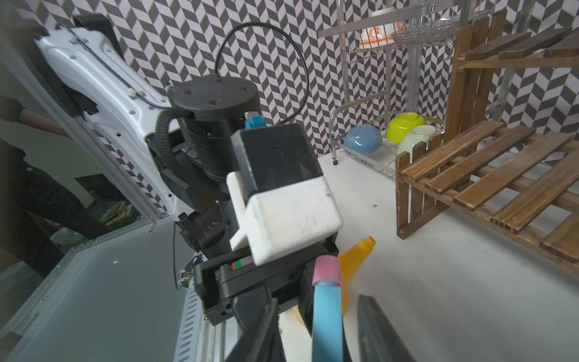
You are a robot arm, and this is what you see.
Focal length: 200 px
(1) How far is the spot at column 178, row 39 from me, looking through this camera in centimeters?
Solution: 49.5 cm.
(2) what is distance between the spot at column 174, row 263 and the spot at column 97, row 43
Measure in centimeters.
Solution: 42.8 cm.
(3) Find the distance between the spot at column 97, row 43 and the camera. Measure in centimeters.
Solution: 24.7 cm.
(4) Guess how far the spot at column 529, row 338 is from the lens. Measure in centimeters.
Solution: 24.1 cm.
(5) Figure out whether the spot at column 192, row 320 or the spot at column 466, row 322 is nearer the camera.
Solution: The spot at column 466, row 322.
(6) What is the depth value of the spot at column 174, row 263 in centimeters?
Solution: 50.0 cm.
